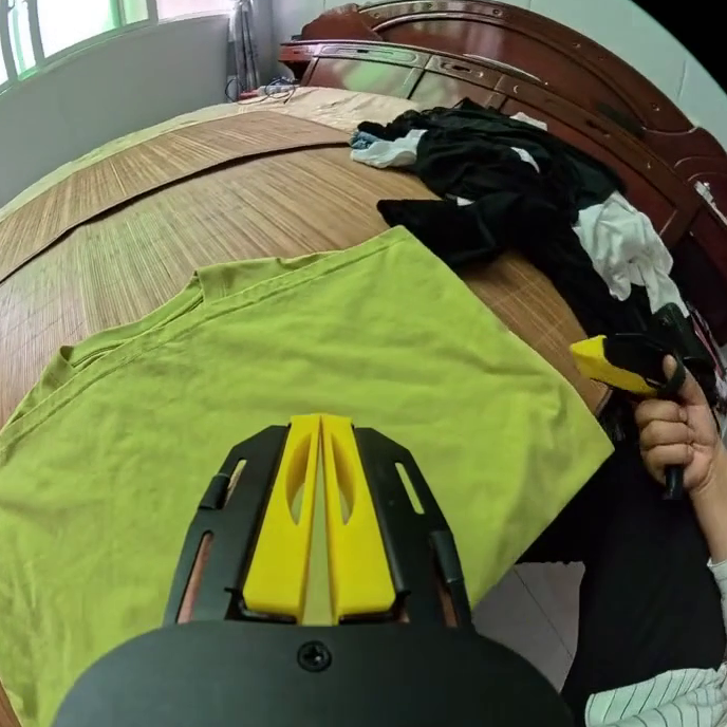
I need the actual distance from the brown bamboo-slat mat seen at x=120, y=215 to point x=131, y=223, not the on-screen one. -> 8.0 centimetres
I'm trying to figure out if point x=150, y=321 or the brown bamboo-slat mat seen at x=120, y=215 is closer to the camera. Which? -> Point x=150, y=321
Which one's nearer, point x=150, y=409 or point x=131, y=223? -> Point x=150, y=409
